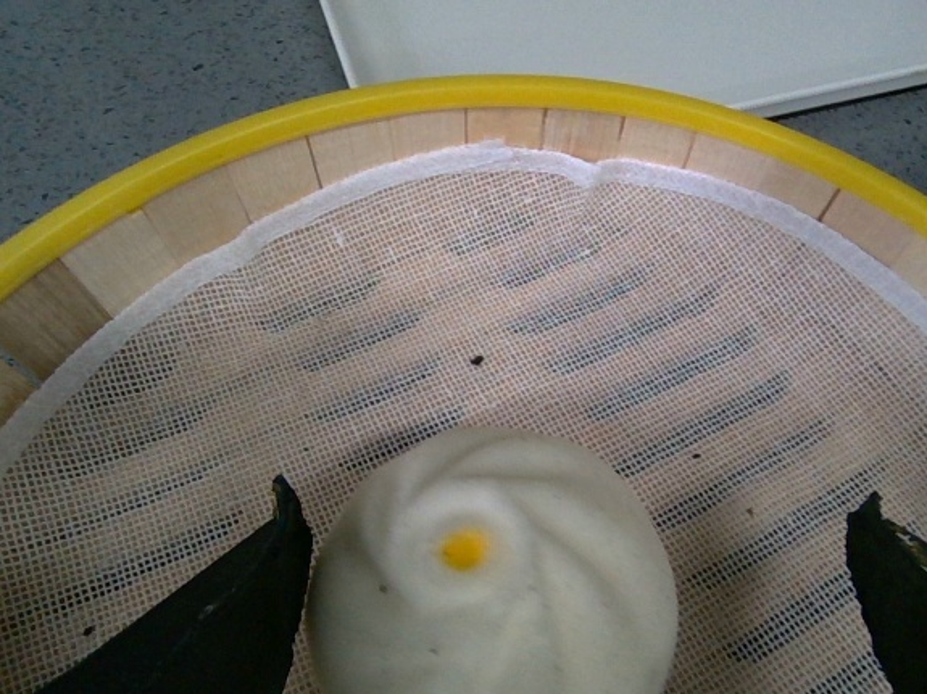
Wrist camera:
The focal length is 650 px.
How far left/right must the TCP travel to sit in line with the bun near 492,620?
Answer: 1.2 cm to the left
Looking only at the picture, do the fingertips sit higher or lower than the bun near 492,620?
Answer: higher
